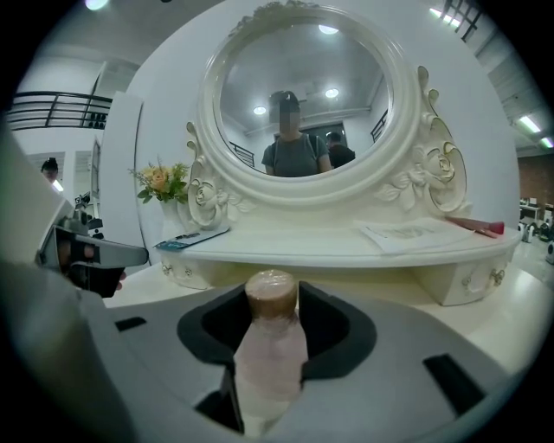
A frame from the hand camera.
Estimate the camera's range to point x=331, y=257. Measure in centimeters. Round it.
~12 cm
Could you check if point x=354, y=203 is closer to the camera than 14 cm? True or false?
false
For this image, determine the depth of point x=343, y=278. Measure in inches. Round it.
~8 in
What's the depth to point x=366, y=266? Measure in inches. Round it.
~4 in
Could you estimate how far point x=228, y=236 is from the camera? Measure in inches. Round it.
~10 in
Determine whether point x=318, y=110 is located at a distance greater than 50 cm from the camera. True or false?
false
